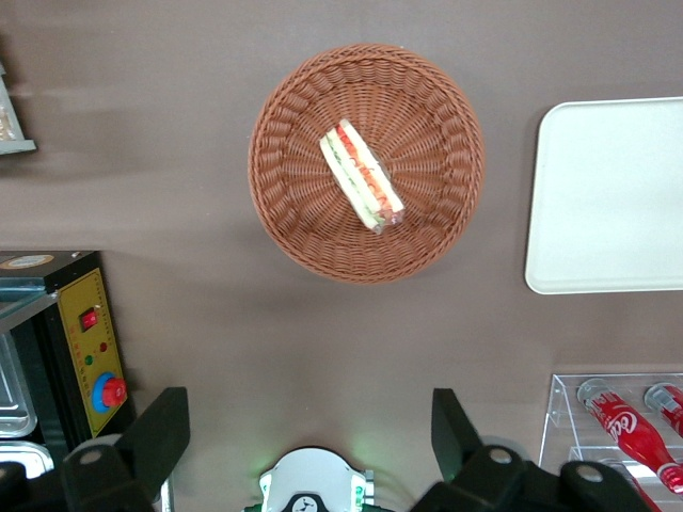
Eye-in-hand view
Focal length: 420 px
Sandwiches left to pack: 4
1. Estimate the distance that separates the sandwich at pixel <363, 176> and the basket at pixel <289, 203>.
5.3 in
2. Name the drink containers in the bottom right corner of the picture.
Red Coca-Cola bottles
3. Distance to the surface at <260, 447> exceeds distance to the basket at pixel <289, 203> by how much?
6.2 in
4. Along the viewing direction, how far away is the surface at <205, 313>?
25.4 in
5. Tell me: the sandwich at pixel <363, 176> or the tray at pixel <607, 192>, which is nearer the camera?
the sandwich
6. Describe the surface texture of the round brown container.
Woven wicker
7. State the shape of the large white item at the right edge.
Rectangular with rounded corners
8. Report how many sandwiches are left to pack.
4 sandwiches
